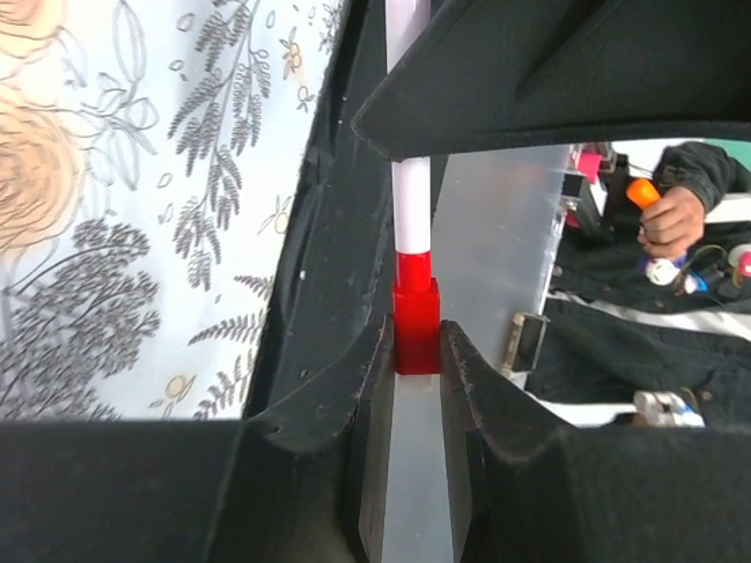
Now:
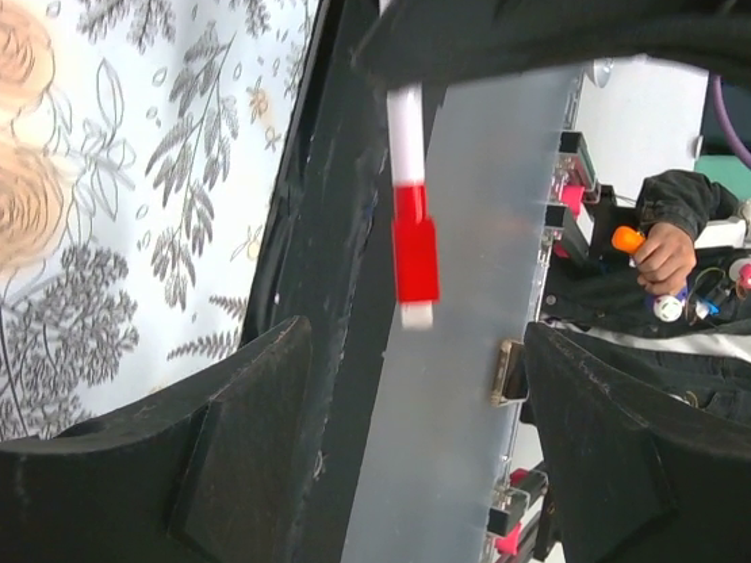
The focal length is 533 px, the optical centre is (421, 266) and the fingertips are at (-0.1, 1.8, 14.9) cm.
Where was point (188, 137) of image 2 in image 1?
[216, 95]
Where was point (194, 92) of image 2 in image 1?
[223, 43]
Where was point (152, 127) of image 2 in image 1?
[176, 83]
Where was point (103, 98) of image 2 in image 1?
[122, 46]
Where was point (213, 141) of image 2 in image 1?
[242, 100]
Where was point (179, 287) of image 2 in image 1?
[203, 265]
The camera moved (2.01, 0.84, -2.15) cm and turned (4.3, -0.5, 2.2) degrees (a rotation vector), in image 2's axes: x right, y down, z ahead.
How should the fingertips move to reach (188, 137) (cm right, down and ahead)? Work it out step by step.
In image 1: (216, 95)
Lens distortion: small
Without the rotation = (216, 95) rotated by (-4.3, 0.5, -2.2) degrees = (220, 146)
Parallax in x = 220 - 188 = 32 px
Pixels from centre = 220 - 421 = -201 px
Depth = (focal length * move right - pixels from centre * move ahead) / parallax = (533 * 2.01 - (-201) * (-2.15)) / 32 = (1071.33 - 432.15) / 32 = 639.18 / 32 = 20.0 cm
Right of the camera = (x - centre x) * depth / focal length = (188 - 421) * 20.0 / 533 = -8.7 cm
Down from the camera = (y - centre y) * depth / focal length = (137 - 266) * 20.0 / 533 = -4.8 cm
From the fingertips = (right, down, depth) - fingertips = (-8.7, -4.8, 20.0) - (-0.1, 1.8, 14.9) = (-8.6, -6.6, 5.1) cm
Is that point where the fingertips would close? no
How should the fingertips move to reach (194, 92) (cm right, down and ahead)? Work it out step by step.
In image 1: (223, 43)
Lens distortion: small
Without the rotation = (223, 43) rotated by (-4.3, 0.5, -2.2) degrees = (226, 97)
Parallax in x = 226 - 194 = 32 px
Pixels from centre = 226 - 421 = -195 px
Depth = (focal length * move right - pixels from centre * move ahead) / parallax = (533 * 2.01 - (-195) * (-2.15)) / 32 = (1071.33 - 419.25) / 32 = 652.08 / 32 = 20.4 cm
Right of the camera = (x - centre x) * depth / focal length = (194 - 421) * 20.4 / 533 = -8.7 cm
Down from the camera = (y - centre y) * depth / focal length = (92 - 266) * 20.4 / 533 = -6.7 cm
From the fingertips = (right, down, depth) - fingertips = (-8.7, -6.7, 20.4) - (-0.1, 1.8, 14.9) = (-8.6, -8.5, 5.5) cm
Is that point where the fingertips would close? no
